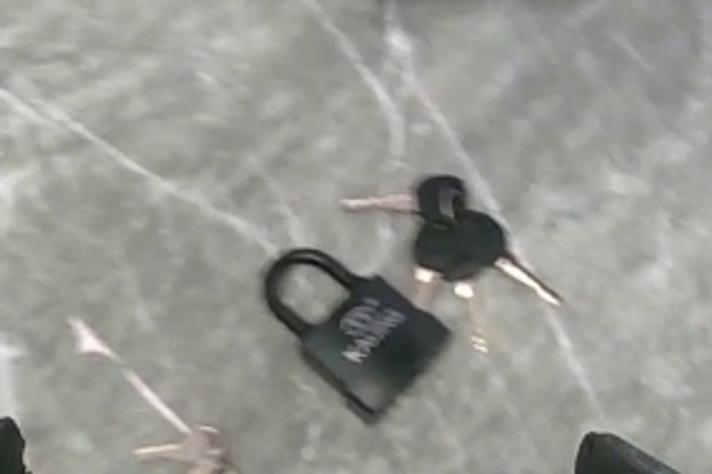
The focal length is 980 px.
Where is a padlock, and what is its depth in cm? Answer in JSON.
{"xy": [375, 343], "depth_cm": 44.2}
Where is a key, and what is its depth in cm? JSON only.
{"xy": [435, 198], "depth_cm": 49.1}
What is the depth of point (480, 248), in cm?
48.4
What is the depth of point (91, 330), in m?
0.460
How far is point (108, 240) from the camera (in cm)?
47.7
